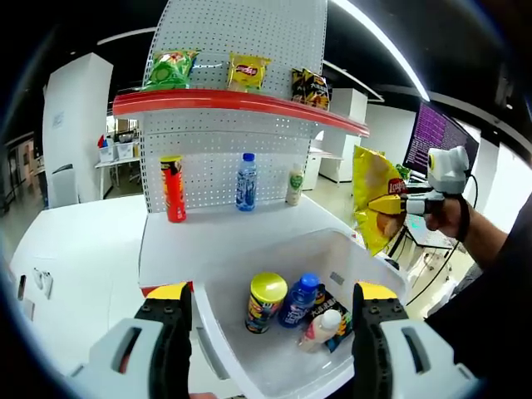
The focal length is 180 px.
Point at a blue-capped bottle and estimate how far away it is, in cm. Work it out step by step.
Pixel: (246, 180)
Endpoints: (244, 210), (248, 153)
Apparent size = √((248 - 244)² + (210 - 153)²) = 57 px
Real size ≈ 20.5 cm
Distance = focal length × real size / apparent size = 180 × 20.5 / 57 = 64.7 cm
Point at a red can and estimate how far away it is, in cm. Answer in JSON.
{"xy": [170, 164], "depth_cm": 43.1}
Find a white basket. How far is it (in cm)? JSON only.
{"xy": [322, 257], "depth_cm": 48.7}
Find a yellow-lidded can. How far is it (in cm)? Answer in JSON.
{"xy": [268, 286], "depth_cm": 30.6}
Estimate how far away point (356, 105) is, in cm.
360.0
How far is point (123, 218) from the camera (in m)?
0.699
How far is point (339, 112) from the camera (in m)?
3.888
